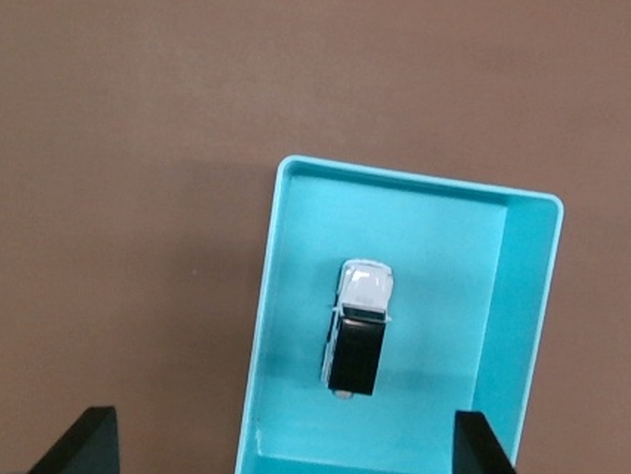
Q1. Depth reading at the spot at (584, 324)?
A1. approximately 590 mm

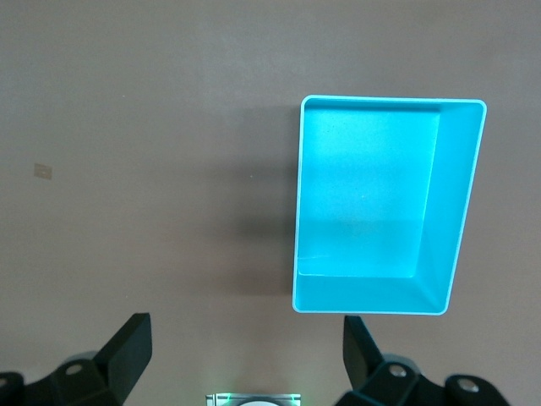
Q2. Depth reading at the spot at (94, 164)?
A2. approximately 545 mm

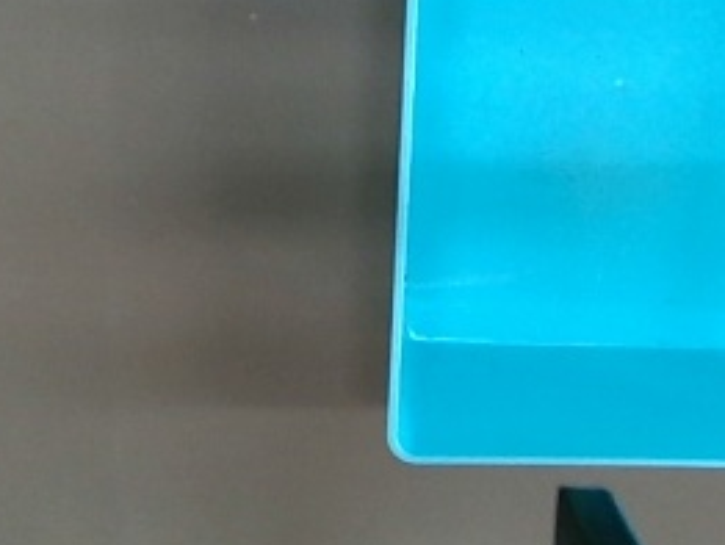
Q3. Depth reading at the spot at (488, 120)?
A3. approximately 560 mm

